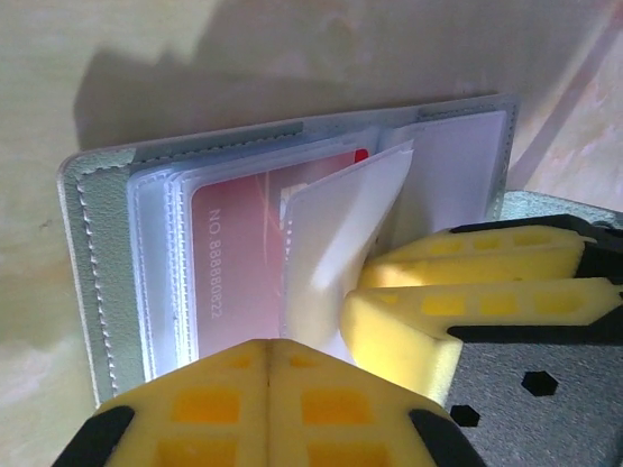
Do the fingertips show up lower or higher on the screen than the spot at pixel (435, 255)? lower
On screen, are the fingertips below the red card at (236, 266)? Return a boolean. true
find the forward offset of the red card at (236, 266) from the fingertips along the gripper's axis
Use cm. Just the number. 1.3
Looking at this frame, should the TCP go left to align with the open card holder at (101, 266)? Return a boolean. true
